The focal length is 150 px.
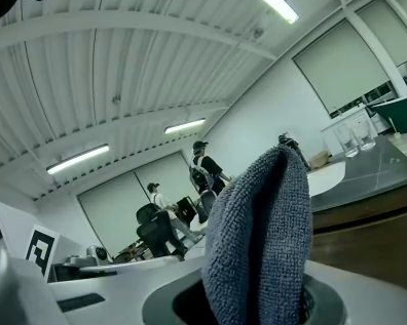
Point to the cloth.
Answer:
(261, 243)

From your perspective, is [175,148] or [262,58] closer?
[262,58]

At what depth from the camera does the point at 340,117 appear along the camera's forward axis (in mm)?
2228

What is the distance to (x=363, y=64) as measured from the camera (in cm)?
181.2

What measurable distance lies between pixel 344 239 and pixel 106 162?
194.91 inches

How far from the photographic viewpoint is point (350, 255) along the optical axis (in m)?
0.26

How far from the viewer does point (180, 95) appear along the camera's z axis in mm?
3284

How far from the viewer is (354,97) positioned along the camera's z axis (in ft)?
7.14

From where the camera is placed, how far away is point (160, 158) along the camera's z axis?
526.4 centimetres

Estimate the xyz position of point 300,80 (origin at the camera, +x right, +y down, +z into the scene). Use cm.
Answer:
(214.1, -200.9, 295.2)

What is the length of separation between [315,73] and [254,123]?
2081mm

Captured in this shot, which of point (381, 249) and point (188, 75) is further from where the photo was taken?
point (188, 75)

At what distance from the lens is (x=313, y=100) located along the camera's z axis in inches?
112.52

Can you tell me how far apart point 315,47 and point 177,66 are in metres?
2.99

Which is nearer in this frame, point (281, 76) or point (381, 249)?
point (381, 249)

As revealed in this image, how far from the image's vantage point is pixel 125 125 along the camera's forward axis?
299.8 centimetres

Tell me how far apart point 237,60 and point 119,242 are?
5.33 metres

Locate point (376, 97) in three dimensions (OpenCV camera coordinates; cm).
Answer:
(335.8, -147.5, 180.1)
